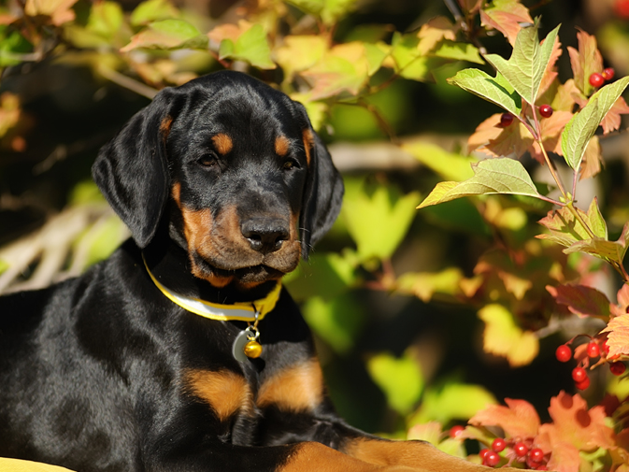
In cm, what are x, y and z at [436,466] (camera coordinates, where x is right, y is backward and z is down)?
(41, -251, 78)

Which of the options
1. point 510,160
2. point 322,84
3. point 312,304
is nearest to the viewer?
point 510,160

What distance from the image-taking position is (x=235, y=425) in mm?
2697

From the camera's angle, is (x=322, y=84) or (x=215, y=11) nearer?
(x=322, y=84)

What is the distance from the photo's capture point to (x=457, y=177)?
3.44 meters

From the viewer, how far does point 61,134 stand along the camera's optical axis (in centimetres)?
567

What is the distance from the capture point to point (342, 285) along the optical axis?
12.7 ft

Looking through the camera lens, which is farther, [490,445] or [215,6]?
[215,6]

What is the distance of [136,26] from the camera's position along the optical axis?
3.69 m

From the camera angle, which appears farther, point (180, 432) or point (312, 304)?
point (312, 304)

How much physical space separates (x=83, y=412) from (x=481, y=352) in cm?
369

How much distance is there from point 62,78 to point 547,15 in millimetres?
3261

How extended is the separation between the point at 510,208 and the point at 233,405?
66.8 inches

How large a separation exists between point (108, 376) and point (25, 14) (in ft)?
6.20

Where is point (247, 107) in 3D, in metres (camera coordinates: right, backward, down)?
(-0.26, -2.81, -0.50)

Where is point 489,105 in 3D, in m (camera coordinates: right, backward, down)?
(1.15, -4.92, -0.87)

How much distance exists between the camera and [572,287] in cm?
269

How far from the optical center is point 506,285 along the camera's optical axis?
137 inches

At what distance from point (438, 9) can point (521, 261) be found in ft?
5.92

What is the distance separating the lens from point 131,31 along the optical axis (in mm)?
3867

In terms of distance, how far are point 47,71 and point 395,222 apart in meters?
2.66

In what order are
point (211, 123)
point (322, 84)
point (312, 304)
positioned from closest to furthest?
point (211, 123) < point (322, 84) < point (312, 304)

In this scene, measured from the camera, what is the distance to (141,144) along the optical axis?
2773 millimetres
